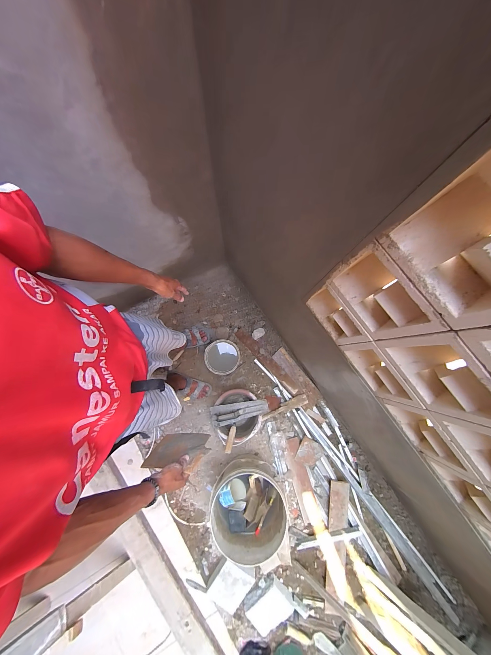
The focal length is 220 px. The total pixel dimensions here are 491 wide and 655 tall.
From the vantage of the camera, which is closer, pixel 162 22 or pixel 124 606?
pixel 162 22

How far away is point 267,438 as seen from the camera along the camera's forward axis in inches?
47.34

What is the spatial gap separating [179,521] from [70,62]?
1.641 meters

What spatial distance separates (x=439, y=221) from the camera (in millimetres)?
296

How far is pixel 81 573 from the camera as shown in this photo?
41.45 inches

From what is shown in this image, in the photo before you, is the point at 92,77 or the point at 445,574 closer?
the point at 92,77

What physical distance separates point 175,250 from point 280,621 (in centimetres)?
178.2

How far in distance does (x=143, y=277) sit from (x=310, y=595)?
64.19 inches

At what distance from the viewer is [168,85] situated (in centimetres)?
43.3

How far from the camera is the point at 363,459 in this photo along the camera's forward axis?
1191 mm

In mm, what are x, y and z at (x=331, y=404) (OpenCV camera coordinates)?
(460, 412, 1157)

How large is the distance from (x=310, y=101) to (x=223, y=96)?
0.176 meters

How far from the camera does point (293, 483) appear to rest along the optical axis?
3.659 feet

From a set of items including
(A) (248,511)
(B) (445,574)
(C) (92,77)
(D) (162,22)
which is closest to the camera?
(D) (162,22)

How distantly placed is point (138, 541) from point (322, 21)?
5.704 ft

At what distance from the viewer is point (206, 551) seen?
109.8cm

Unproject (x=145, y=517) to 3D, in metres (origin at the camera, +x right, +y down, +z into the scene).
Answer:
(-0.496, 0.941, 1.075)

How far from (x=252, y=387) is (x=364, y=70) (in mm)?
1179

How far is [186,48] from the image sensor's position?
36.8cm

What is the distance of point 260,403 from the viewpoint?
1087mm

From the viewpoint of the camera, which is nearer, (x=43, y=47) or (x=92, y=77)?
(x=43, y=47)

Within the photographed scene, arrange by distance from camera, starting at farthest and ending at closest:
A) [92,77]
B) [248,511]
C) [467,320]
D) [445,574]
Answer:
[445,574] > [248,511] > [92,77] > [467,320]

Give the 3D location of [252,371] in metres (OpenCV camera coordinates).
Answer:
(0.043, 0.256, 1.263)
